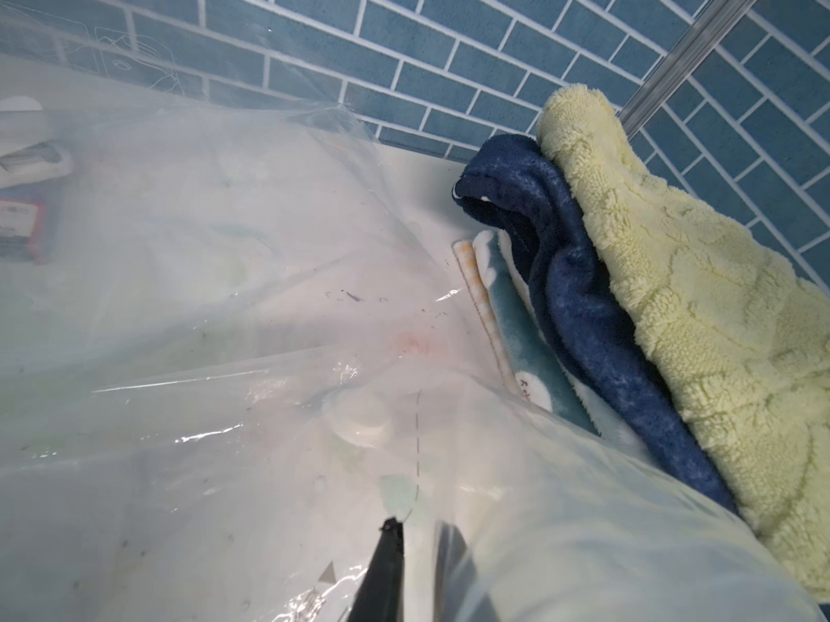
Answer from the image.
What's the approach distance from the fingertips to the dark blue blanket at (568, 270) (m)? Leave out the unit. 0.201
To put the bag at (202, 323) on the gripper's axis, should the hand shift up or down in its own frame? down
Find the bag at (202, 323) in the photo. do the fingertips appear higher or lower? lower
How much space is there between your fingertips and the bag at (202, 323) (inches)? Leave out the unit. 9.5
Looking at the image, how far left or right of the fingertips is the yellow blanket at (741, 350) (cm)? right by 19.8
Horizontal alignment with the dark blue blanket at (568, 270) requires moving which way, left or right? right
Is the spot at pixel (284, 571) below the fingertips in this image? yes
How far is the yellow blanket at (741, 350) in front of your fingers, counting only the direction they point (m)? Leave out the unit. 0.124
